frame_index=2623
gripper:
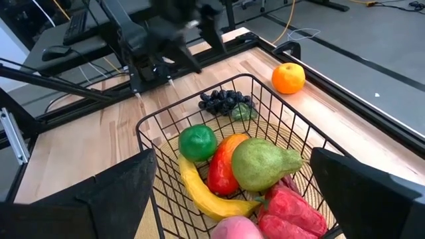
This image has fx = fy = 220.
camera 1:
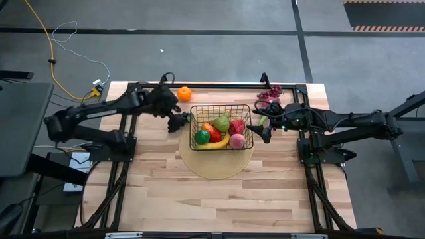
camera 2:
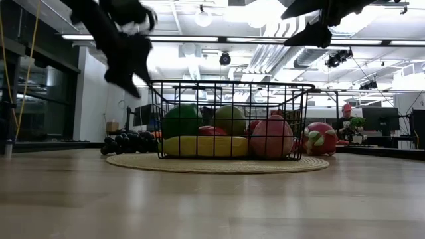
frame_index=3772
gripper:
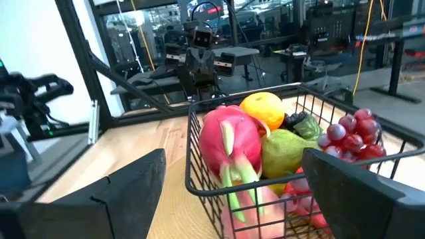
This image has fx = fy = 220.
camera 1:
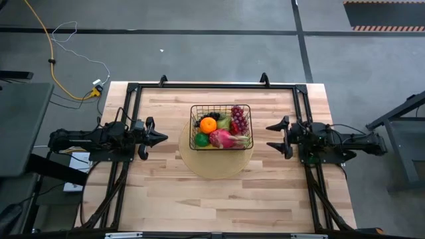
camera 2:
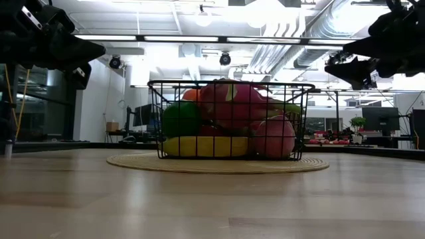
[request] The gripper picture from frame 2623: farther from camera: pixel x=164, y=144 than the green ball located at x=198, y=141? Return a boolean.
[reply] True
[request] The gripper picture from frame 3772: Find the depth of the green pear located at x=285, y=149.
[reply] About 29.1cm.
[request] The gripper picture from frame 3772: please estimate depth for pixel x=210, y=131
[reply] 28.3cm or so.
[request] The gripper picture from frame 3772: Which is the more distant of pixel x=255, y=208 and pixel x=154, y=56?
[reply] Pixel x=154, y=56 is the farther one.
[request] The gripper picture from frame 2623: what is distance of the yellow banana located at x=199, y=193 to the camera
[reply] Close to 33.9cm.
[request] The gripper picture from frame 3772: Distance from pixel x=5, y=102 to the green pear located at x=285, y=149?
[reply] Looks like 79.2cm.
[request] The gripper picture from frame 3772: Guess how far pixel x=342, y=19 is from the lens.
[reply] 232.7cm.
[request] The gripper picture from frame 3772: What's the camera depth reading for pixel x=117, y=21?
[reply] Depth: 346.1cm.
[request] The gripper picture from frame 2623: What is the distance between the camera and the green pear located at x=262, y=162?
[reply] 29.1cm, roughly.
